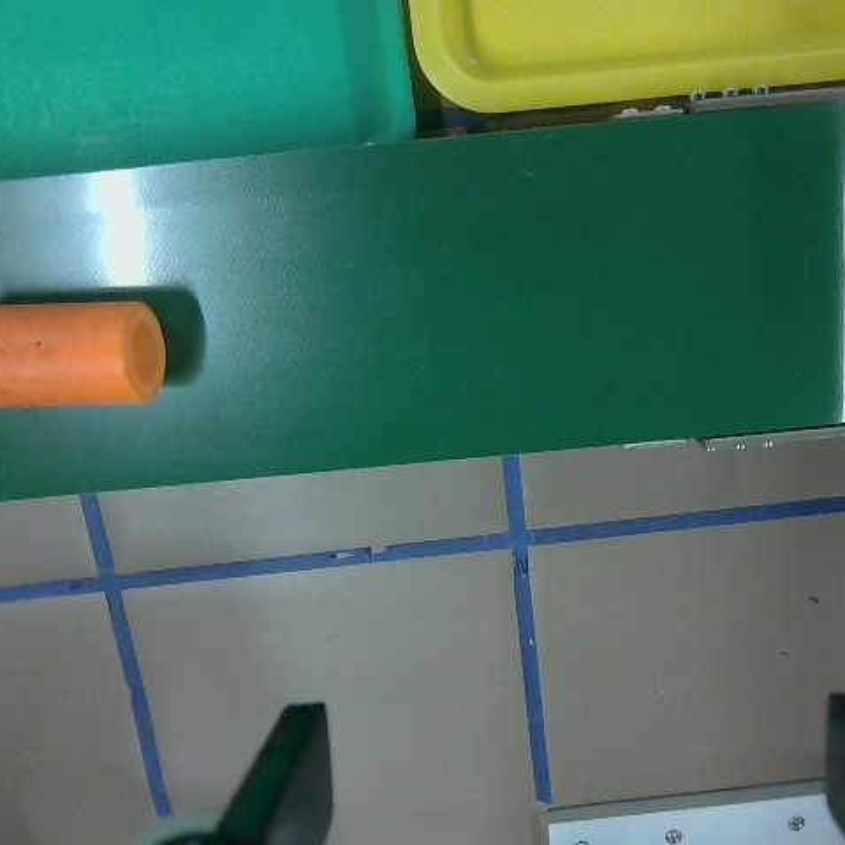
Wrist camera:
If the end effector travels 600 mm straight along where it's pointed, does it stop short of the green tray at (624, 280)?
Nope.
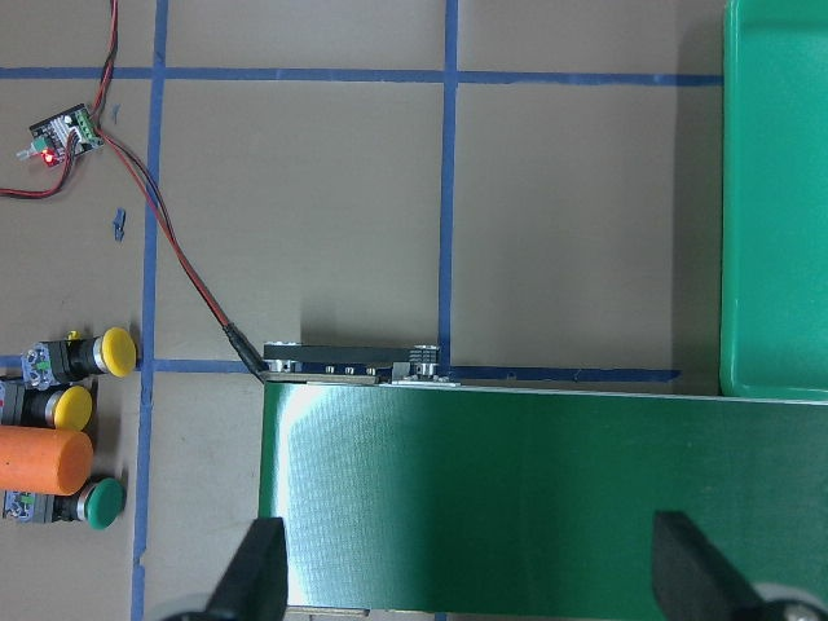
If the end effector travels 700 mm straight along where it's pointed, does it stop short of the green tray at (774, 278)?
Nope.
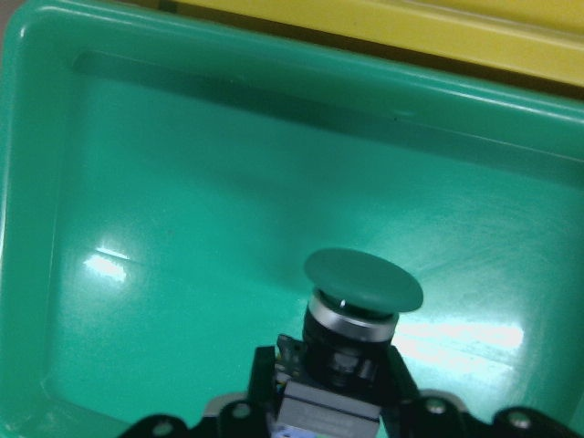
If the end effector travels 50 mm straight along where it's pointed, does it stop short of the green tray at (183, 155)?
Yep.
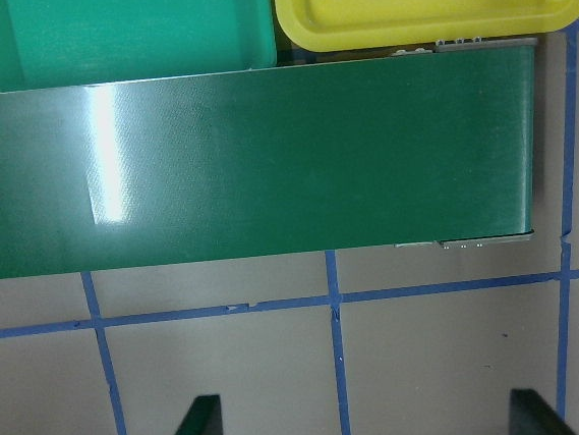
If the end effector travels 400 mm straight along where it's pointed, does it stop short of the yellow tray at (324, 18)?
Nope.
